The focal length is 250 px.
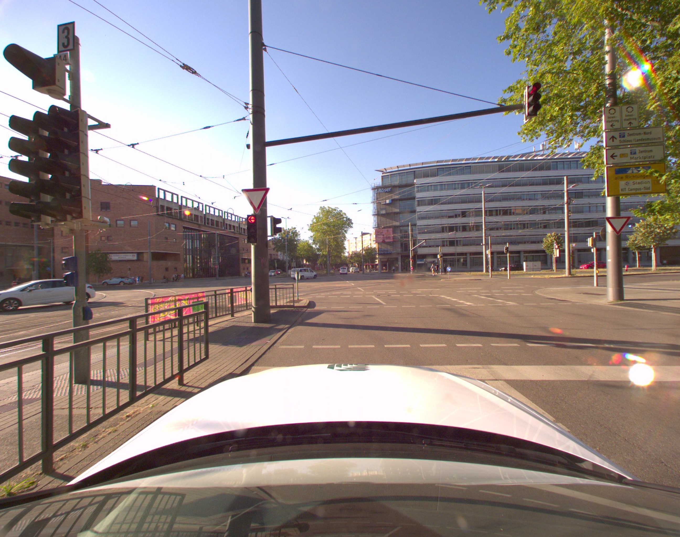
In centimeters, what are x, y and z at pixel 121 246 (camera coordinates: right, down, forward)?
(-4582, -415, 5229)

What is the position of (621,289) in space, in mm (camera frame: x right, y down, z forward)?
(14754, 1196, 13590)

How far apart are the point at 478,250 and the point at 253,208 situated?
198 feet

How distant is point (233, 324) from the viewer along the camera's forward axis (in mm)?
7173

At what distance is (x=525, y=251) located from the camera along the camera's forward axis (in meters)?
57.8

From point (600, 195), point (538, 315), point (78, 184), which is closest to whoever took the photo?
point (78, 184)

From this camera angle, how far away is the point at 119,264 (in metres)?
52.2

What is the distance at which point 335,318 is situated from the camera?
7.79 metres

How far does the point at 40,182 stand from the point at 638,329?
1140 cm

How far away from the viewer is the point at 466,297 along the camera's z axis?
12.6 meters

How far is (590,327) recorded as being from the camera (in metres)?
6.26

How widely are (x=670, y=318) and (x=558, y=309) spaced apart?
2379mm

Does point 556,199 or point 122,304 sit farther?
point 556,199

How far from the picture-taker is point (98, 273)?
46.5 m

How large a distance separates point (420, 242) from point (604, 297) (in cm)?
4996

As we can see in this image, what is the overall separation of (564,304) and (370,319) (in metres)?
8.22

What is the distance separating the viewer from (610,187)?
1007 centimetres

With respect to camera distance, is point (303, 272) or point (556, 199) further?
point (556, 199)

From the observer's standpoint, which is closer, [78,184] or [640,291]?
[78,184]

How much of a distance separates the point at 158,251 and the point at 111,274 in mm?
9786

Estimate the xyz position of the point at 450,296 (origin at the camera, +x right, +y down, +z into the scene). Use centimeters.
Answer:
(549, 151, 1324)

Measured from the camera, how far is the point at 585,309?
346 inches

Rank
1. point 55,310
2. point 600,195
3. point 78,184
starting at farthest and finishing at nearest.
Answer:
point 55,310
point 600,195
point 78,184
